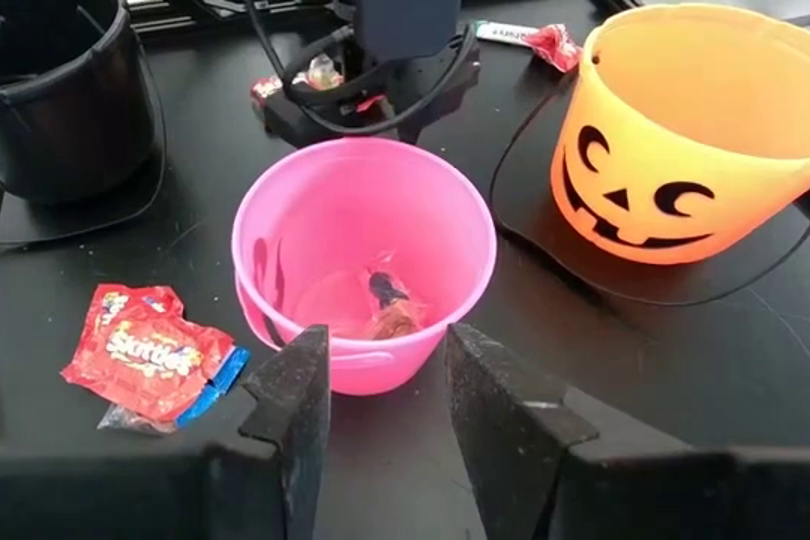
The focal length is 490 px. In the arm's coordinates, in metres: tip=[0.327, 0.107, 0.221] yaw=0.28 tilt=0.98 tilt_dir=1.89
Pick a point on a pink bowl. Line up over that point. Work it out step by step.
Pink bowl: pixel (363, 267)
Going straight down, the gripper lands at: (383, 515)
Offset right in the image ≈ -0.007 m
Offset up in the image ≈ 0.174 m
Image right, in the arm's axes = (cos(yaw), sin(yaw)) = (cos(0.28), sin(0.28)) = (0.961, 0.276)
Image up, in the arm's axes = (-sin(yaw), cos(yaw)) = (-0.276, 0.961)
Move = offset right × image right + offset up × image up = -0.007 × (0.961, 0.276) + 0.174 × (-0.276, 0.961) = (-0.055, 0.165) m
New position = tip + move = (0.327, 0.107) + (-0.055, 0.165) = (0.272, 0.272) m
Length of the move = √((-0.055)² + 0.165²) = 0.174 m
Lined up to begin with (within 0.02 m)? 0.174 ≥ 0.02, so no
